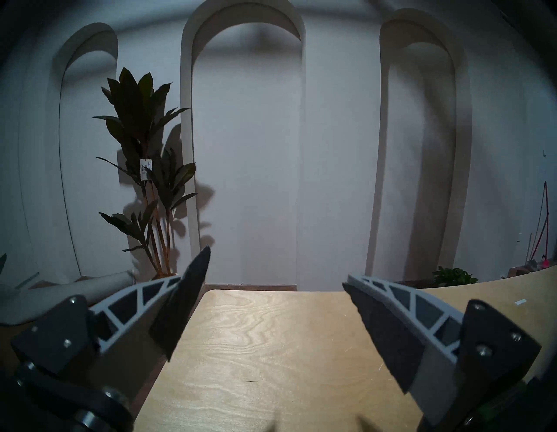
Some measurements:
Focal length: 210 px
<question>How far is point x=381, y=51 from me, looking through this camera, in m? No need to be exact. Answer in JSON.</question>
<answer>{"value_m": 1.36}</answer>
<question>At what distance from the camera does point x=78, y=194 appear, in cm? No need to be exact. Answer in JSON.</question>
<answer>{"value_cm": 157}</answer>
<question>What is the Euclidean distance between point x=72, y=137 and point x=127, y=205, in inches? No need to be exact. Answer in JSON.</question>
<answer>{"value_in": 34}</answer>
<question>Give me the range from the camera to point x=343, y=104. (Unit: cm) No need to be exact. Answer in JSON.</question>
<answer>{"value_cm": 129}</answer>
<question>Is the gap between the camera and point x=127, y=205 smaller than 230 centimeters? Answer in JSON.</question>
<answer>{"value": true}</answer>
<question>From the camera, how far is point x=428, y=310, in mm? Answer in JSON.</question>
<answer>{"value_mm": 68}</answer>
